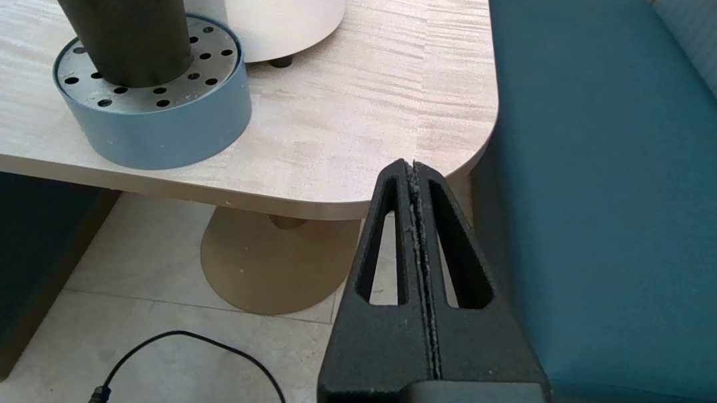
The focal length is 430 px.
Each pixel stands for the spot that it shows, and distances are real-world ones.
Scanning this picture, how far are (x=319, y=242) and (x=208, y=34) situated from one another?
2.575ft

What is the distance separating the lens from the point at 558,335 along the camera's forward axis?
0.524 metres

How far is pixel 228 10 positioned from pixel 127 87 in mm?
96

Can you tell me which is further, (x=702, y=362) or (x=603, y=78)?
(x=603, y=78)

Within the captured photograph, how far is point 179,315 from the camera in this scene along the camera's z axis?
3.089 ft

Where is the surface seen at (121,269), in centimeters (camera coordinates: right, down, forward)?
(-55.2, 15.8, 100.9)

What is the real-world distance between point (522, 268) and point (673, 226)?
0.247 metres

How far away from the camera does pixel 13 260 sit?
79.0 cm

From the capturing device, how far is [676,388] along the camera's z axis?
0.510 metres

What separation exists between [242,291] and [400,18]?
0.749m

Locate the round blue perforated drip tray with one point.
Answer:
(162, 134)

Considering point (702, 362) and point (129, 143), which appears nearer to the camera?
point (129, 143)

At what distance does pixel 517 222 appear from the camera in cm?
62.3

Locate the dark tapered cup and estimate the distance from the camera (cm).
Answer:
[118,13], 23.2 cm

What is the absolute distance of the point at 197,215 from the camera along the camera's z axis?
3.609ft

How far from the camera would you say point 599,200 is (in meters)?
0.635

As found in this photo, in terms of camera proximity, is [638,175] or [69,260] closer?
[638,175]

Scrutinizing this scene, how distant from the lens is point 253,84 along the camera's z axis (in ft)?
1.141

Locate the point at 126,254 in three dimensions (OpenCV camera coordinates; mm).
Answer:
(-553, 126, 1033)
